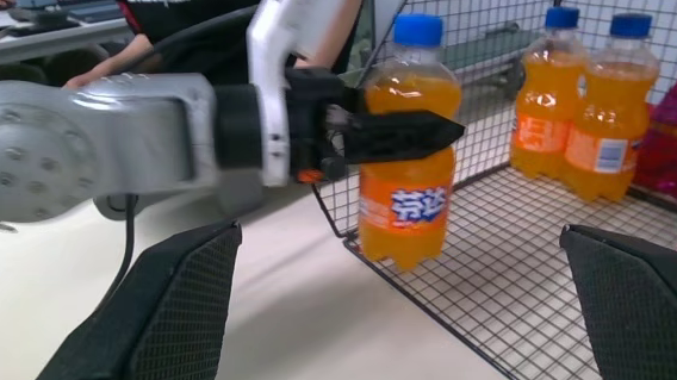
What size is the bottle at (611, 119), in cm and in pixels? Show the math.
True size ≈ 15.6 cm
Edges: (590, 199), (639, 14)
Apparent size = √((639 - 590)² + (199 - 14)²) = 191 px
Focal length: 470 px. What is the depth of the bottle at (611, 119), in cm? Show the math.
Distance from the camera = focal length × true size / apparent size = 470 × 15.6 / 191 = 38.4 cm
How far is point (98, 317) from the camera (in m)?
0.064
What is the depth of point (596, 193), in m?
0.421
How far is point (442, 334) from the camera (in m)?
0.304
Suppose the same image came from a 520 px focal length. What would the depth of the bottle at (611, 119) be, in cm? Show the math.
Distance from the camera = focal length × true size / apparent size = 520 × 15.6 / 191 = 42.5 cm
